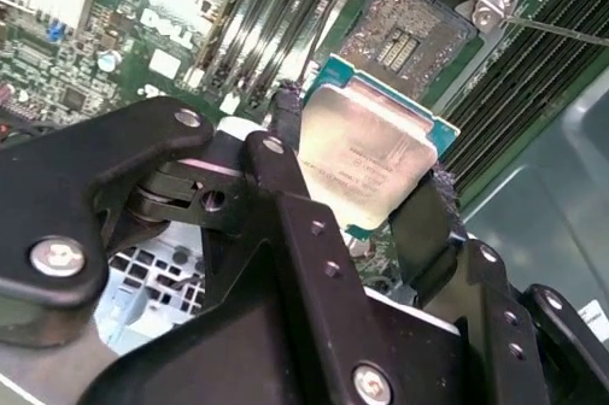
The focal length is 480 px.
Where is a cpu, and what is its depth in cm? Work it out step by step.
Location: (368, 147)
Opposite edges: (302, 113), (414, 188)
Span in pixels = √((414 − 302)² + (188 − 113)²) = 135 px
True span ≈ 4.3 cm
Depth = focal length × true span / span in pixels = 480 × 4.3 / 135 = 15.3 cm
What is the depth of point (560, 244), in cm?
20.9
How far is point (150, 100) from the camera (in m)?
0.101
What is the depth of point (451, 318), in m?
0.102
